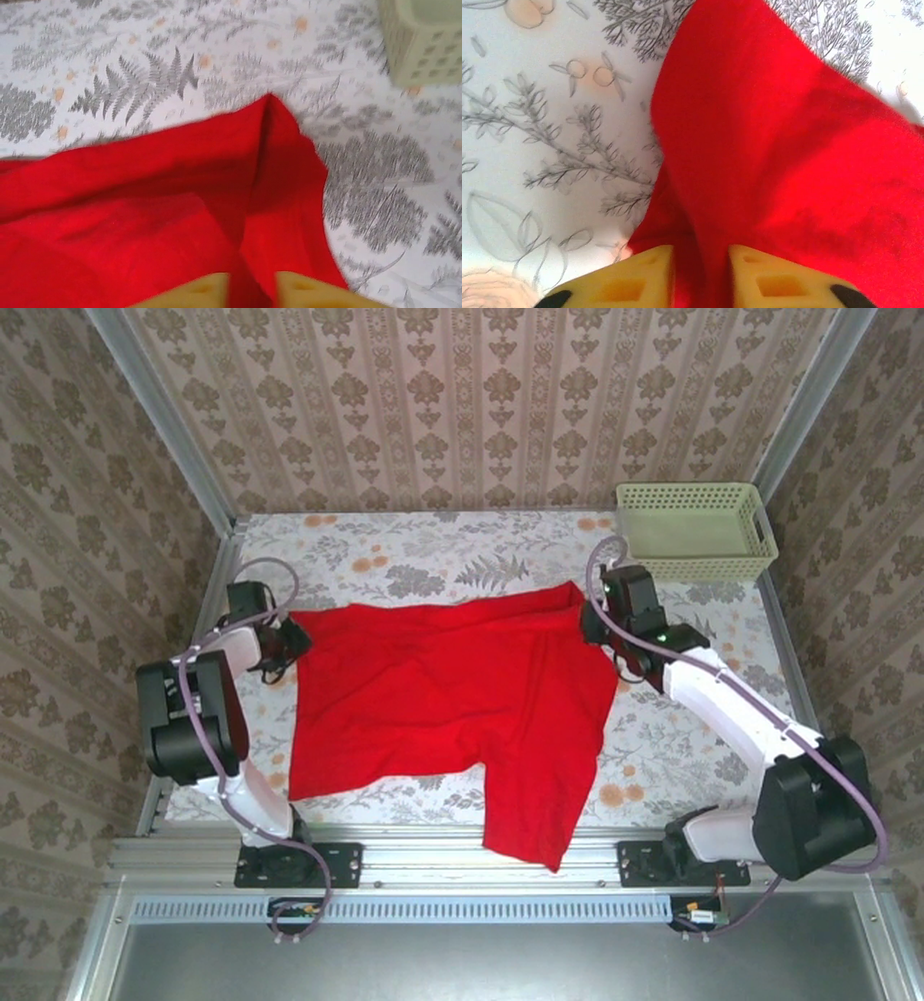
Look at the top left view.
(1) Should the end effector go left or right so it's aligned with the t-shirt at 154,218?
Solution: left
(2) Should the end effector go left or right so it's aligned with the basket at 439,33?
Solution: right
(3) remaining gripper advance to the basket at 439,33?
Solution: 6.6 in
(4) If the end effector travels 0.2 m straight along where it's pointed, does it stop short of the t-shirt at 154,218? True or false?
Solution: false
